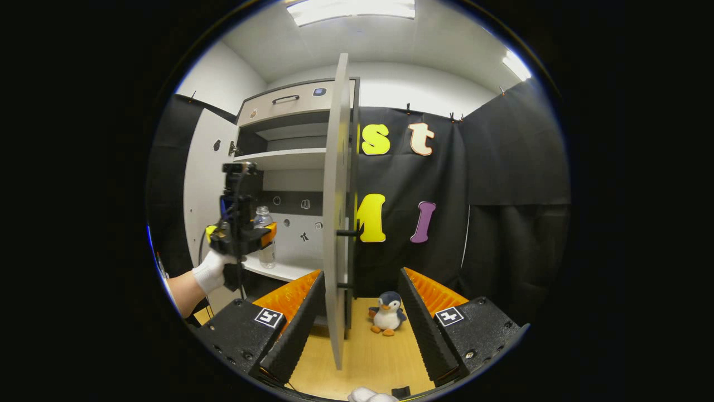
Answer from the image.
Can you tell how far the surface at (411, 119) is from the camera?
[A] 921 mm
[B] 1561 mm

A

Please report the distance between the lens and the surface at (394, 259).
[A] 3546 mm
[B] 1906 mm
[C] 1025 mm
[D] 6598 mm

C

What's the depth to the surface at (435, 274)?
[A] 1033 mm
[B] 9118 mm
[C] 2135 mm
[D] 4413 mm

A

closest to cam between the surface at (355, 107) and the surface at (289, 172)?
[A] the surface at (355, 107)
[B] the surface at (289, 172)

A

